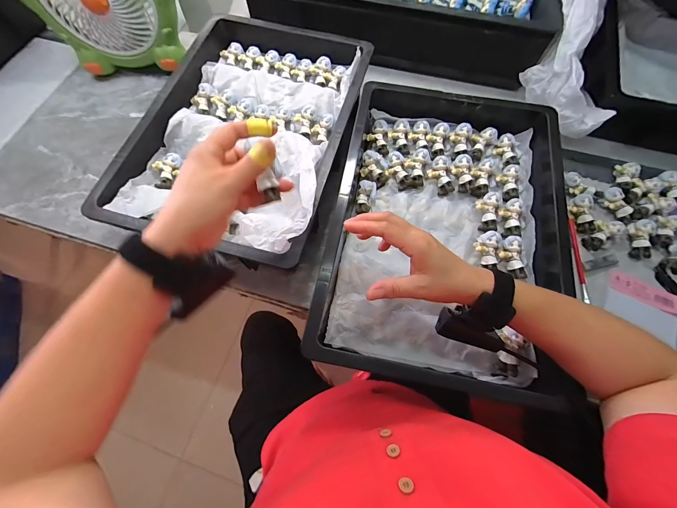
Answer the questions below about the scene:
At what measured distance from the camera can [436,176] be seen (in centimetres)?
48.2

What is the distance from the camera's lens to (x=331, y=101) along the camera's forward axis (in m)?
0.53

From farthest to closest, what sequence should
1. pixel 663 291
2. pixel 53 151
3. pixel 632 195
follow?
pixel 53 151 > pixel 632 195 > pixel 663 291

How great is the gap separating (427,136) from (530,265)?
0.27 m

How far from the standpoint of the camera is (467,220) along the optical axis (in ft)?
1.53

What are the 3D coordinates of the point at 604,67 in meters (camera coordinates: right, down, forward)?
(0.462, -0.324, 0.510)

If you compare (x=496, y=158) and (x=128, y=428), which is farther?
(x=128, y=428)

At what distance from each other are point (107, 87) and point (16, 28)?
0.736ft

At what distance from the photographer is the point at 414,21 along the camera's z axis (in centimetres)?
54.9

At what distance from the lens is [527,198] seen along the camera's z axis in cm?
46.0

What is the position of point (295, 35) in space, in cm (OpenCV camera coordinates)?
(-8.2, -41.0, 55.3)

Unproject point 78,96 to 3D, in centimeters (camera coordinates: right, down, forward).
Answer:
(-54.8, -33.1, 62.0)

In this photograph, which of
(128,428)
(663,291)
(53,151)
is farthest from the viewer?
(128,428)

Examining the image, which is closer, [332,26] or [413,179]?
[413,179]

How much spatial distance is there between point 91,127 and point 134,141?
232mm

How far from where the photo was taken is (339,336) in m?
0.40

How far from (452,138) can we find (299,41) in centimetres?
34.1

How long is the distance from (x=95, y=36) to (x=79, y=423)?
27.82 inches

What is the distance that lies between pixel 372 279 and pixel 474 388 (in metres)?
0.18

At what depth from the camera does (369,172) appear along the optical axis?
49.4 centimetres

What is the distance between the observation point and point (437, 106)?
1.743 feet

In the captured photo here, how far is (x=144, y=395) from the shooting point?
3.624 ft

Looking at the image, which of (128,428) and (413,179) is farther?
(128,428)
